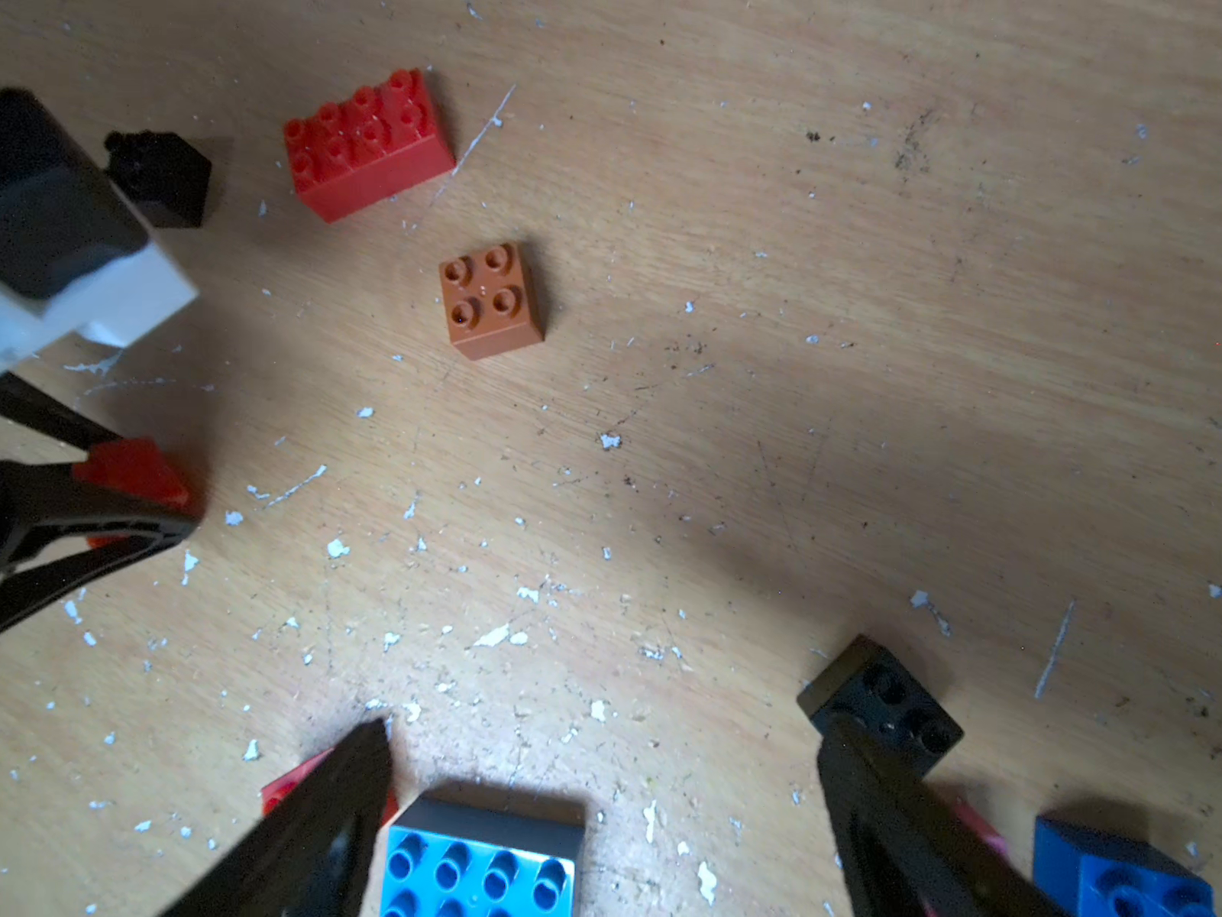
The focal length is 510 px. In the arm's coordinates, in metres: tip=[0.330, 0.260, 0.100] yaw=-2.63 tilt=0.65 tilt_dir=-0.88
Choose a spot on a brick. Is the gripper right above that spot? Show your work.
Brick: pixel (365, 147)
Where the gripper would land: (628, 653)
Gap right in the picture ≈ -0.106 m
Gap up in the picture ≈ 0.186 m
Picture right, in the arm's axes = (cos(yaw), sin(yaw)) = (cos(-2.63), sin(-2.63)) = (-0.872, -0.490)
Picture up, in the arm's axes = (-sin(yaw), cos(yaw)) = (0.490, -0.872)
Move = gap right · picture right + gap up · picture up = -0.106 · (-0.872, -0.490) + 0.186 · (0.490, -0.872) = (0.184, -0.110) m
Goal = tip + move = (0.330, 0.260) + (0.184, -0.110) = (0.514, 0.150) m
Length of the move = √(0.184² + (-0.110)²) = 0.214 m
Lined up (within 0.02 m)? 0.214 ≥ 0.02, so no
